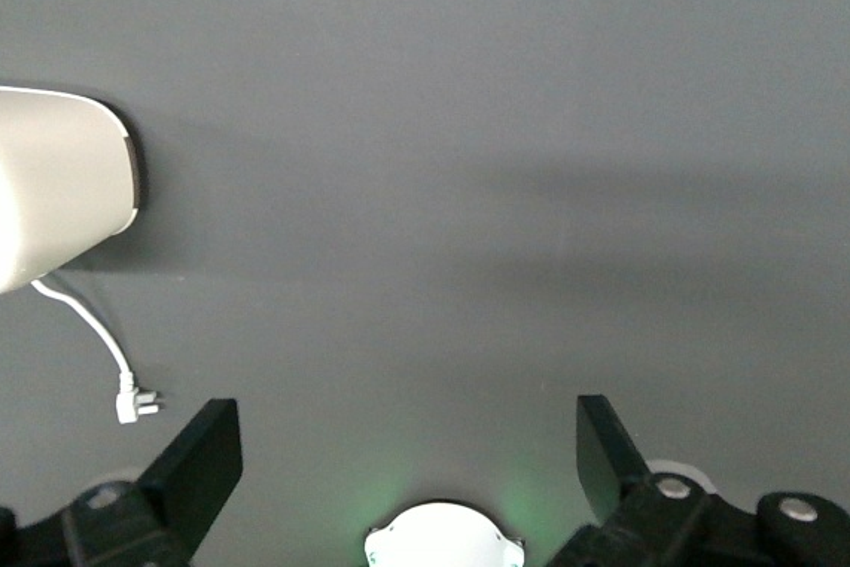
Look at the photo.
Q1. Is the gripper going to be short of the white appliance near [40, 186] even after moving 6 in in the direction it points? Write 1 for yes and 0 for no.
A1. 1

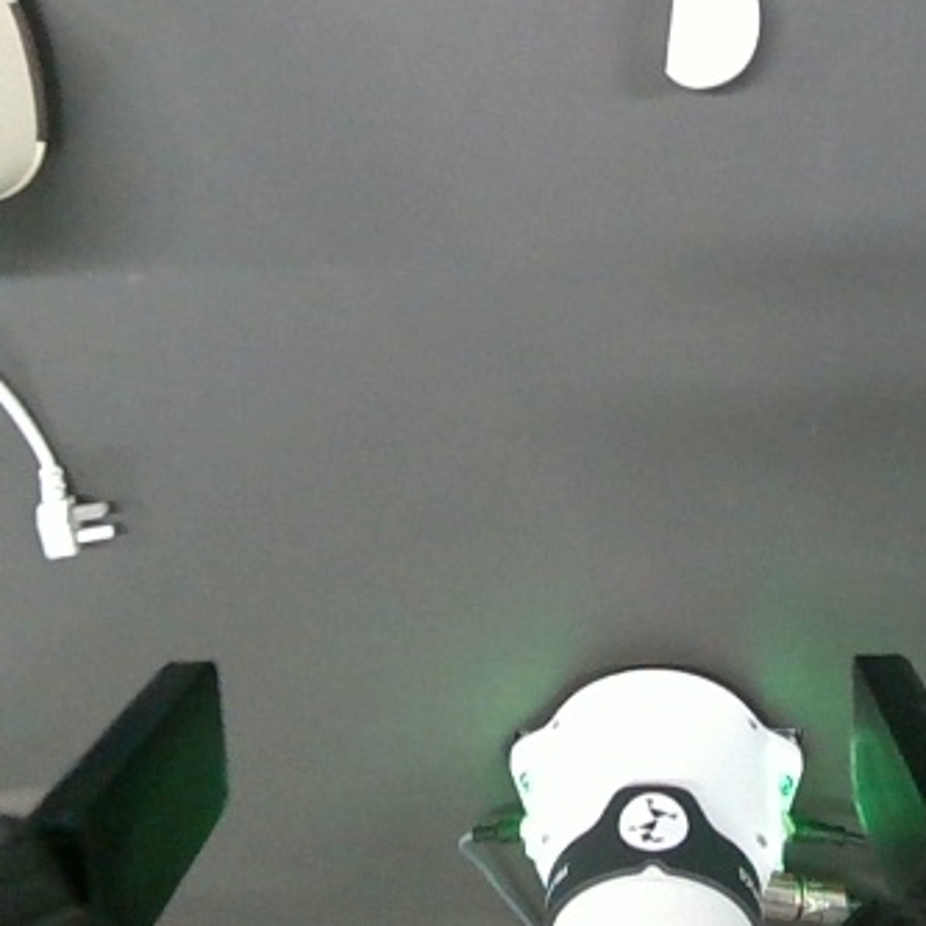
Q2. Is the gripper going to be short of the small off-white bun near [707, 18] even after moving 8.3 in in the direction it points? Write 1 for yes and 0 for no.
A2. 1

